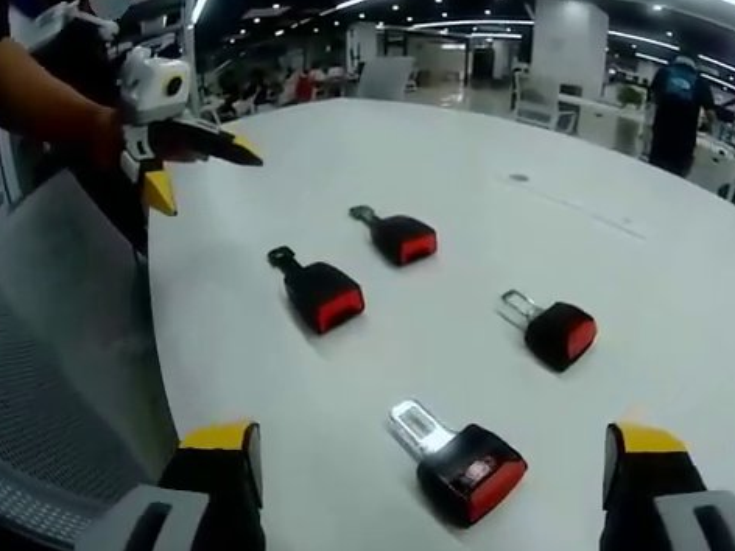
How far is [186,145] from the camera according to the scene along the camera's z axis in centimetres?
31.6

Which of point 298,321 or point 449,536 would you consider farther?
point 298,321

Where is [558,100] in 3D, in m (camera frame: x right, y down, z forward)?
(1.468, -1.450, 2.056)

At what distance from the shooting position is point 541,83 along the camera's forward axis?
6.835 feet

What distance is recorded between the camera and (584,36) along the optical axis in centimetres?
273.7

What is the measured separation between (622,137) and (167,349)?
3067 mm

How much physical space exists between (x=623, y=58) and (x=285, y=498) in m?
5.93

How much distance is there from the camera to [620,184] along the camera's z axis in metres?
0.60

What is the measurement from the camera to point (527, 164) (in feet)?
2.19

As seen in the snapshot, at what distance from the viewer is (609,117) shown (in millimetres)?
1953

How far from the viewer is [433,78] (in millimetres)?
5169

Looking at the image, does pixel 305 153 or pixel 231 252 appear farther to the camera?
pixel 305 153

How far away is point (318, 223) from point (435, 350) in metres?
0.28

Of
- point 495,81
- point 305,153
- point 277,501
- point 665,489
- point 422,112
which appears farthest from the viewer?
point 495,81

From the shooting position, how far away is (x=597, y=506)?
0.13 meters

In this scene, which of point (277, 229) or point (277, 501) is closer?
point (277, 501)

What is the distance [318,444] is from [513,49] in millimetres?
5985

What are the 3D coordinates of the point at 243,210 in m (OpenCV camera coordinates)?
(-0.216, -0.111, 0.534)

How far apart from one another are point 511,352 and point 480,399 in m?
0.06

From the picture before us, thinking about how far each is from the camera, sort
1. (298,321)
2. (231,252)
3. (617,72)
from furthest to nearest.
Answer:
(617,72)
(231,252)
(298,321)

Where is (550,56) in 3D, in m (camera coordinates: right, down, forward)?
(2.268, -2.971, 3.157)

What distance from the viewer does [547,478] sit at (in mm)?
156

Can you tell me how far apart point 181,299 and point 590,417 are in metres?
0.42
